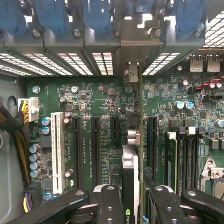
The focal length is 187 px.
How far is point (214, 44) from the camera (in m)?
0.157
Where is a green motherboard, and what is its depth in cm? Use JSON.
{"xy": [196, 123], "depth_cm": 20.7}
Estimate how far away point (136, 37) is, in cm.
9.4
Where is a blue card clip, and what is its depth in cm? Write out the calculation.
Position in the image: (96, 14)
Opposite edges: (84, 17), (110, 15)
Apparent span = sqrt((110 - 84)^2 + (17 - 15)^2) = 26 px
Real span: about 1.2 cm
Distance from the camera = focal length * real span / apparent span = 187 * 1.2 / 26 = 8.6 cm
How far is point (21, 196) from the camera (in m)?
0.199
